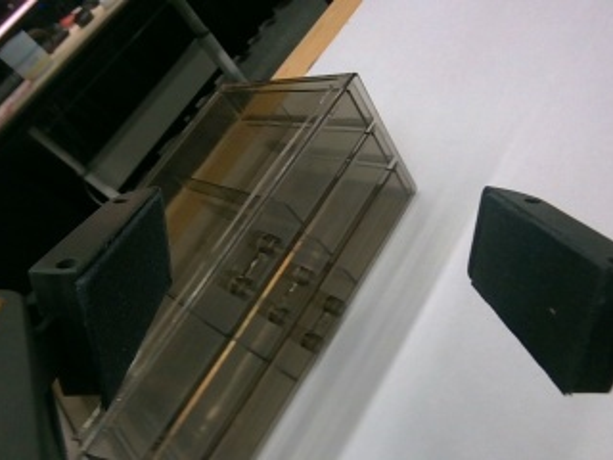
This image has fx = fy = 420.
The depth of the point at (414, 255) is 10.7 inches.
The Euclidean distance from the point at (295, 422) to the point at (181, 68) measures 74.8 inches.
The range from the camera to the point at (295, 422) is 9.7 inches.
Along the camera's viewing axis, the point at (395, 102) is 14.9 inches out.
